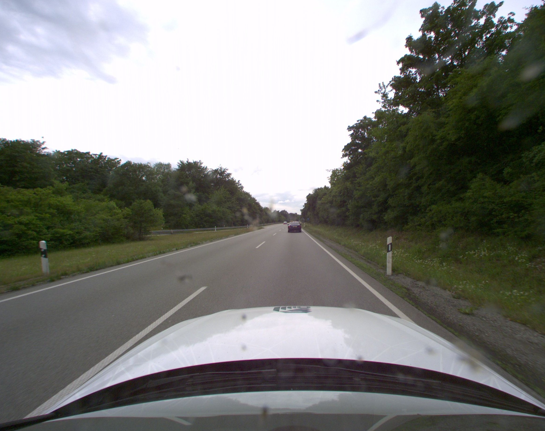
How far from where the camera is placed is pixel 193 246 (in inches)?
591

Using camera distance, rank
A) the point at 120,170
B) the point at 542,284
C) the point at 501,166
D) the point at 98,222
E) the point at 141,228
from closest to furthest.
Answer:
the point at 542,284, the point at 501,166, the point at 98,222, the point at 141,228, the point at 120,170

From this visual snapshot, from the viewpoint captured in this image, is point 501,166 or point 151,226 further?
point 151,226

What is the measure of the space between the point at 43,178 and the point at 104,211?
36.2m

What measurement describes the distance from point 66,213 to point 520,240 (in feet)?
97.2

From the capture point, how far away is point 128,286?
596 centimetres

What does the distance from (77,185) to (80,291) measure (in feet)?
188

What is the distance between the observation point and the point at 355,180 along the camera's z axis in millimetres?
22071

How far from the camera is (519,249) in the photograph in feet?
21.1

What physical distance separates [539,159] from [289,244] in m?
11.6

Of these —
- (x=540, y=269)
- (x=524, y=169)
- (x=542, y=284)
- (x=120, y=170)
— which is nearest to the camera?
(x=542, y=284)

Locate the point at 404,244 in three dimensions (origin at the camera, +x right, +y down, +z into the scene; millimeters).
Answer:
(7466, 1608, 12232)

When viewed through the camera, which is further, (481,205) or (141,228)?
(141,228)

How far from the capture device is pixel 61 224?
65.8ft

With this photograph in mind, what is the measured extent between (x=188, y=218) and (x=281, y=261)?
48.1 metres

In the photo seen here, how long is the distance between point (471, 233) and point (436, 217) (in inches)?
80.6

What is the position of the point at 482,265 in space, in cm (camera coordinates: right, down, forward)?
(660, 156, 663)

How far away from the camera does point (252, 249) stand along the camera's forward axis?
12742mm

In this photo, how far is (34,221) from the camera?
53.8 ft

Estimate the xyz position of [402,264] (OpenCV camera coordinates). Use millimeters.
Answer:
(4554, 1666, 7584)

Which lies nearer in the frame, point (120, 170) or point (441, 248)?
point (441, 248)

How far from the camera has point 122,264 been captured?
8.96 metres

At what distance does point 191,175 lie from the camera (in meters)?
75.6
